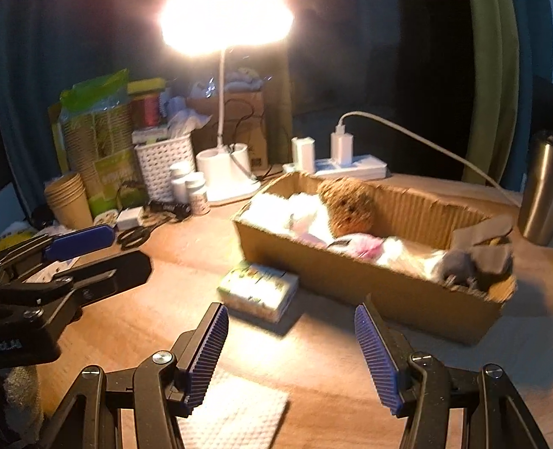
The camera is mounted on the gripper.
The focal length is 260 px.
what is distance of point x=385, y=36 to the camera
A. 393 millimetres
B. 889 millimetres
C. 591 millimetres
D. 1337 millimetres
C
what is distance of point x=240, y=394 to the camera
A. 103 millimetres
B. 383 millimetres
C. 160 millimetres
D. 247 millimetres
C
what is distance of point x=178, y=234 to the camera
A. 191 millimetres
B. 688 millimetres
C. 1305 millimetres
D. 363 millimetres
D
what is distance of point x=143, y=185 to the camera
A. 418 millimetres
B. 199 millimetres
A
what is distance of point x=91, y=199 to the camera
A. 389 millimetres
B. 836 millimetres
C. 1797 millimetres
A
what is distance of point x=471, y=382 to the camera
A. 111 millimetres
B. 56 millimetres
B
